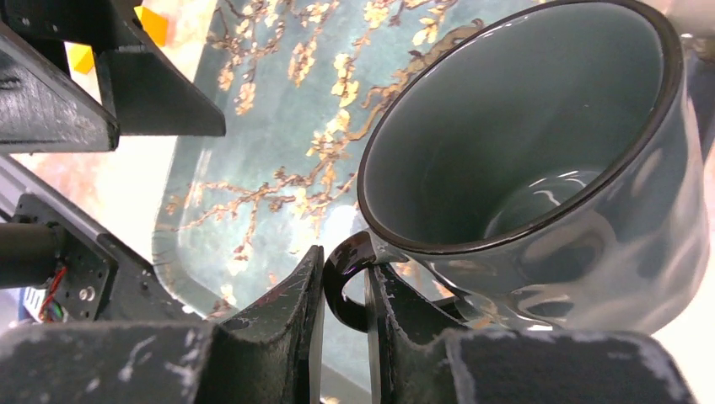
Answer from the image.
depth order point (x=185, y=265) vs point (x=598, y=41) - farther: point (x=185, y=265)
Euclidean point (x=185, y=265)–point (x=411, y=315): 259 millimeters
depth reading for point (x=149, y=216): 323 millimeters
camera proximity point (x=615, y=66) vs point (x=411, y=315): point (x=411, y=315)
